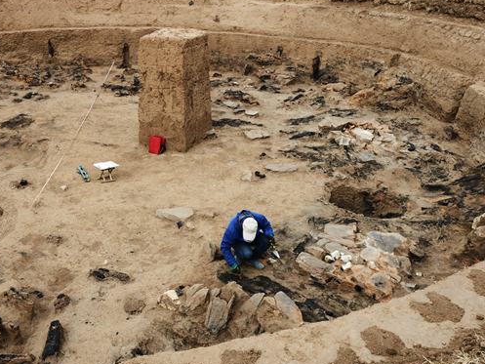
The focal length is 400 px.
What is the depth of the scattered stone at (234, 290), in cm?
439.8
